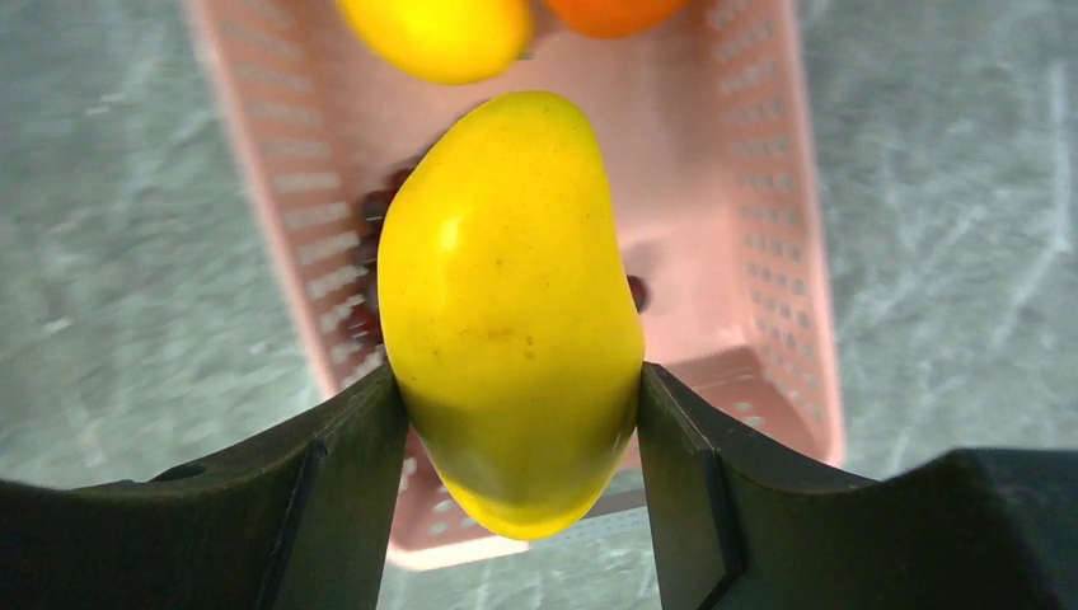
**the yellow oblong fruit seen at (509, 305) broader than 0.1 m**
No.

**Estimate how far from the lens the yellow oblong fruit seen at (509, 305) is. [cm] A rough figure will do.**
I'd say 11 cm.

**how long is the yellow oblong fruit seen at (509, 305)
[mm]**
It's about 99 mm long.

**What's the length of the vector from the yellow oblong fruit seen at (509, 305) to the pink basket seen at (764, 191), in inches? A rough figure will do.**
Close to 7 in.

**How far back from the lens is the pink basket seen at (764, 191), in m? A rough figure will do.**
It's roughly 0.24 m from the lens.

